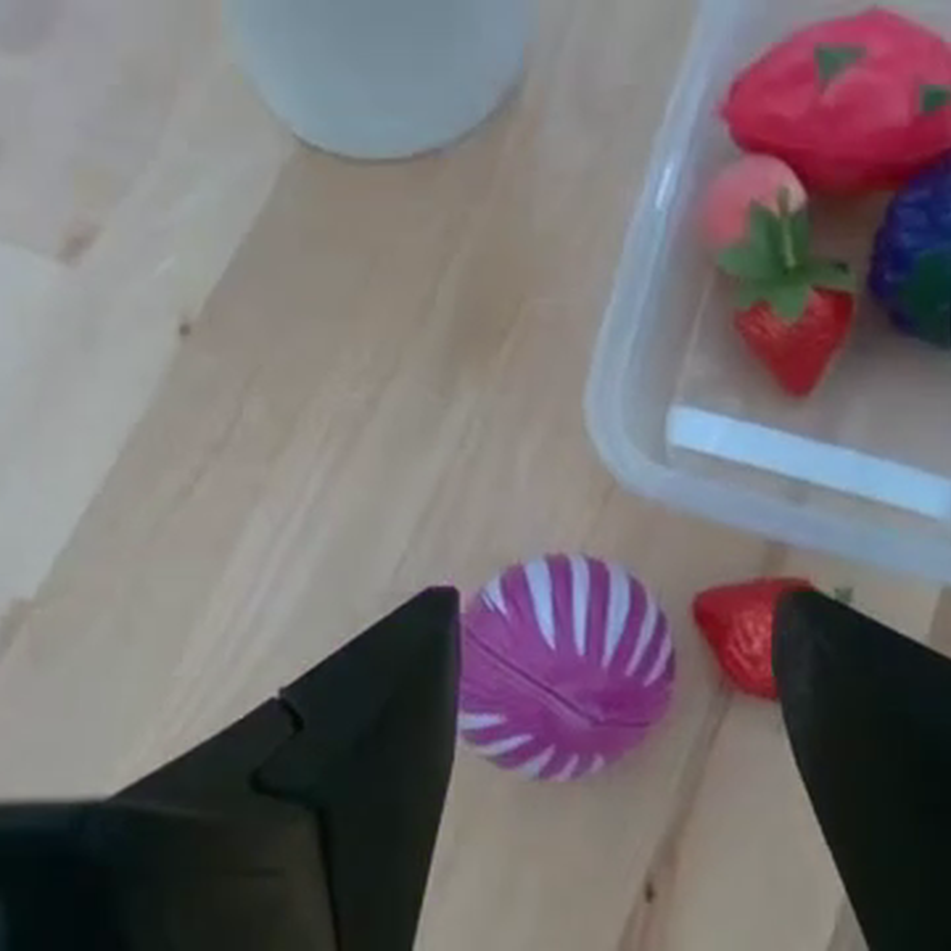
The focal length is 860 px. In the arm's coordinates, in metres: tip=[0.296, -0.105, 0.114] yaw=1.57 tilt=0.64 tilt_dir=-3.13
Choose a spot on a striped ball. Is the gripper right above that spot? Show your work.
Striped ball: pixel (566, 696)
Going straight down, the gripper lands at: (597, 677)
Error right in the picture ≈ -0.007 m
Error up in the picture ≈ -0.004 m
Picture right, in the arm's axes = (cos(yaw), sin(yaw)) = (cos(1.57), sin(1.57)) = (0.001, 1.000)
Picture up, in the arm's axes = (-sin(yaw), cos(yaw)) = (-1.000, 0.001)
Move = error right · picture right + error up · picture up = -0.007 · (0.001, 1.000) + (-0.004) · (-1.000, 0.001) = (0.004, -0.007) m
Target = tip + move = (0.296, -0.105) + (0.004, -0.007) = (0.300, -0.112) m
Length of the move = √(0.004² + (-0.007)²) = 0.008 m
Lined up (within 0.02 m)? 0.008 < 0.02, so yes
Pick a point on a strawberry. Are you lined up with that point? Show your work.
Strawberry: pixel (793, 315)
Going straight down, the gripper lands at: (597, 677)
Error right in the picture ≈ 0.052 m
Error up in the picture ≈ 0.092 m
Picture right, in the arm's axes = (cos(yaw), sin(yaw)) = (cos(1.57), sin(1.57)) = (0.001, 1.000)
Picture up, in the arm's axes = (-sin(yaw), cos(yaw)) = (-1.000, 0.001)
Move = error right · picture right + error up · picture up = 0.052 · (0.001, 1.000) + 0.092 · (-1.000, 0.001) = (-0.092, 0.052) m
Target = tip + move = (0.296, -0.105) + (-0.092, 0.052) = (0.204, -0.053) m
Length of the move = √((-0.092)² + 0.052²) = 0.106 m
Lined up (within 0.02 m)? 0.106 ≥ 0.02, so no
